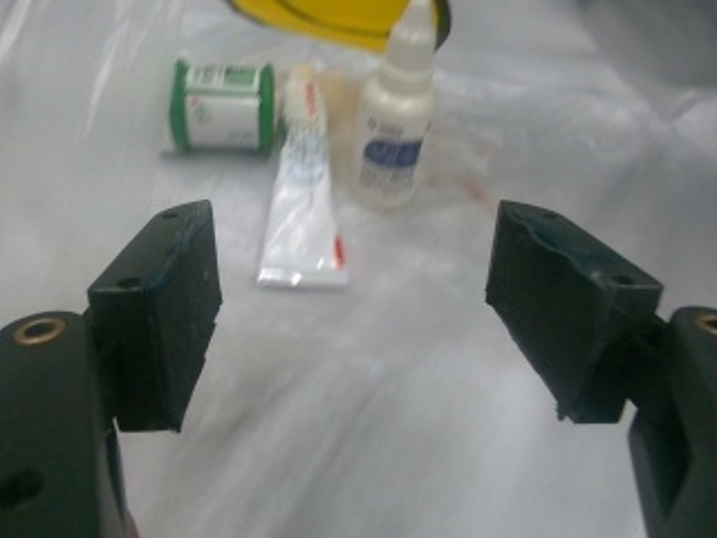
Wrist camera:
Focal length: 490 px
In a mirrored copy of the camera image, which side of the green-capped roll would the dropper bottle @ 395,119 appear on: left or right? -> left
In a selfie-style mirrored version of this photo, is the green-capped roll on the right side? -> yes
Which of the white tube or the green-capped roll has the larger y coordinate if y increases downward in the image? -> the white tube
